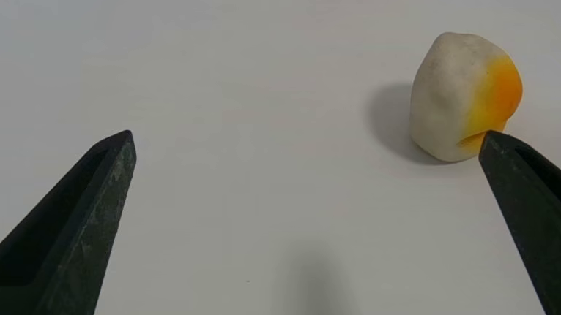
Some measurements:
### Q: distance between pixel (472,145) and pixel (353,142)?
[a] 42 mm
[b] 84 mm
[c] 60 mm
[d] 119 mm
c

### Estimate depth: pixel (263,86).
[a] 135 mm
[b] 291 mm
b

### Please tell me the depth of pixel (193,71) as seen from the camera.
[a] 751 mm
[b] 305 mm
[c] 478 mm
b

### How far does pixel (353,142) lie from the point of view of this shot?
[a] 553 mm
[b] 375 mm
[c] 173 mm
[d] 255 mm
d

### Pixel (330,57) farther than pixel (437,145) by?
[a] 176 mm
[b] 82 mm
b

